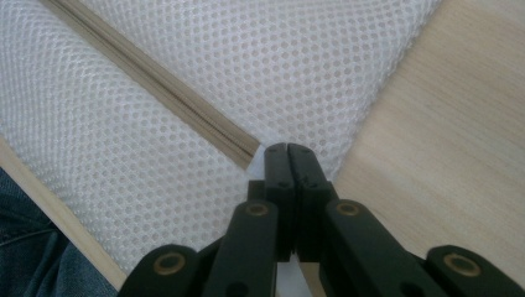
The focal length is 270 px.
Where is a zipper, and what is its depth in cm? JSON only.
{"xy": [154, 79], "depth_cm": 11.0}
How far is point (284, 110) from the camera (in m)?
0.098
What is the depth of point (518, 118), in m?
0.107
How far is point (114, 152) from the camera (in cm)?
10.2
